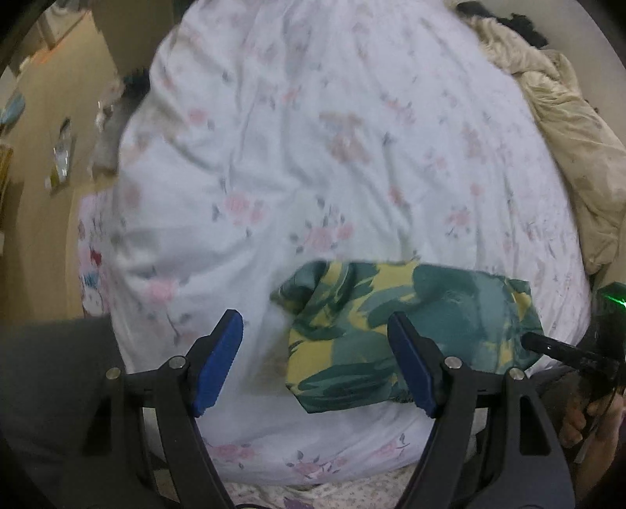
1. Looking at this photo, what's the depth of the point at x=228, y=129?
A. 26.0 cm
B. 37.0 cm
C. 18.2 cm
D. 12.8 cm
C
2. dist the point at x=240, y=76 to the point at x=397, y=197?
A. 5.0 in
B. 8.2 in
B
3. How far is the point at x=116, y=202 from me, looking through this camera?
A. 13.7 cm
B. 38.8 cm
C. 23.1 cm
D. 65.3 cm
A
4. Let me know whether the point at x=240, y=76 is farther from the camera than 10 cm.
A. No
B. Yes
B
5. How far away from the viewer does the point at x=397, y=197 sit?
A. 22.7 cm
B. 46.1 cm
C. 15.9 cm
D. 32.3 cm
A
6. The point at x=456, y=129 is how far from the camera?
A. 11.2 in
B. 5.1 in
A
